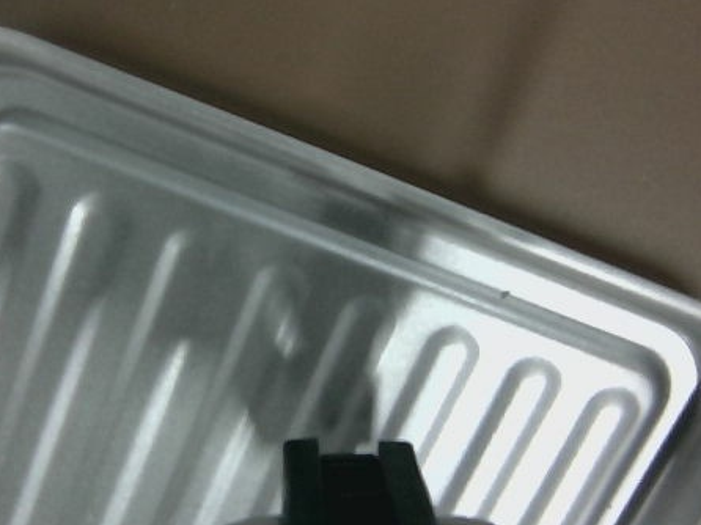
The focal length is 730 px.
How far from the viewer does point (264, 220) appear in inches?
6.00

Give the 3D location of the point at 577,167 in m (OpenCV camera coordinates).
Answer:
(0.048, -0.020, 0.158)

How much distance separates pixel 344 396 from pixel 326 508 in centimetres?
3.7

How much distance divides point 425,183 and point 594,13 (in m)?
0.048

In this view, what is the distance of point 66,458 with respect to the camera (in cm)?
16.4

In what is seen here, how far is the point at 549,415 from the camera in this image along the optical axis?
0.568 ft

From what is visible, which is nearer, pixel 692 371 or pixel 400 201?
pixel 400 201

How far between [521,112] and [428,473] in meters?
0.085

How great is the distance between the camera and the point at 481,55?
149 mm

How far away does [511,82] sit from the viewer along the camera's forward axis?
151 mm

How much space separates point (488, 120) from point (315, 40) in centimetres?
3.9

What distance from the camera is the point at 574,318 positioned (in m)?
0.166

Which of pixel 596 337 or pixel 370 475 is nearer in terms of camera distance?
pixel 370 475

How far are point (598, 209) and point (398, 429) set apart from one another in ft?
0.216

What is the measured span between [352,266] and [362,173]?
21mm

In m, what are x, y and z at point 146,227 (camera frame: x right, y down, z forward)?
(-0.043, -0.007, 0.150)

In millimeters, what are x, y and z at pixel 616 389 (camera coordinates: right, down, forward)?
(60, 29, 173)

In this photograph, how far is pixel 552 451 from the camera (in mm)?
176

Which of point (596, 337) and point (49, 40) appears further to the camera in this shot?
point (596, 337)

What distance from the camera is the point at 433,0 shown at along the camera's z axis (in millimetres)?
145

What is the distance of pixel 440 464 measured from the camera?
174 mm
